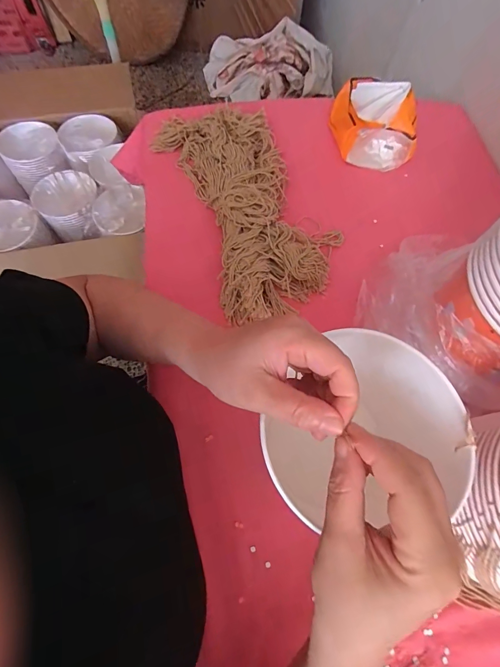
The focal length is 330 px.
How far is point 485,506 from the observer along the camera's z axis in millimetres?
261

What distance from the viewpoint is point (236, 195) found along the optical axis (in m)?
0.453

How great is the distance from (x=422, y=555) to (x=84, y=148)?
3.813 feet

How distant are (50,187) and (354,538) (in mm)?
1074

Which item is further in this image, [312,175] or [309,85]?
[309,85]

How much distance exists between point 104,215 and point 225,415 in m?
0.681

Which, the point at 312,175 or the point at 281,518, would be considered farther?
the point at 312,175

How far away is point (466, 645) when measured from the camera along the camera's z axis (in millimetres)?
311

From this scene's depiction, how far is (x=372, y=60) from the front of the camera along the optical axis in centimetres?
120.1

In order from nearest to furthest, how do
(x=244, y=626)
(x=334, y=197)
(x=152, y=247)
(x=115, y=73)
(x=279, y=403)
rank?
1. (x=279, y=403)
2. (x=244, y=626)
3. (x=334, y=197)
4. (x=152, y=247)
5. (x=115, y=73)

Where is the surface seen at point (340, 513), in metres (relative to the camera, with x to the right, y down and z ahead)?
(0.048, 0.095, 0.174)

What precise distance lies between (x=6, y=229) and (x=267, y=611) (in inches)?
39.23

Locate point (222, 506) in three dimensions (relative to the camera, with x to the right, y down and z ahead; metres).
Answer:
(-0.029, 0.184, 0.351)

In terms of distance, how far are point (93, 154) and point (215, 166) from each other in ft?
2.255

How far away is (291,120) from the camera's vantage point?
1.835ft

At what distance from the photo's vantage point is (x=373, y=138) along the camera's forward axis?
53.2cm

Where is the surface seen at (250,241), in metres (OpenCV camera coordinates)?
(0.001, -0.117, 0.420)

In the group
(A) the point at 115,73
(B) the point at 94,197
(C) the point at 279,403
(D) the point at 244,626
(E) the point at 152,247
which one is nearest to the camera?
(C) the point at 279,403

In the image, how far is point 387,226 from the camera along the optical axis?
50.5 centimetres

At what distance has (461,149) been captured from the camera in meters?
0.638

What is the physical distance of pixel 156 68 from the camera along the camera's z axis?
6.071 feet

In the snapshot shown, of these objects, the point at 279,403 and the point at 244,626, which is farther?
the point at 244,626

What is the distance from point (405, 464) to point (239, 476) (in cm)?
23.1
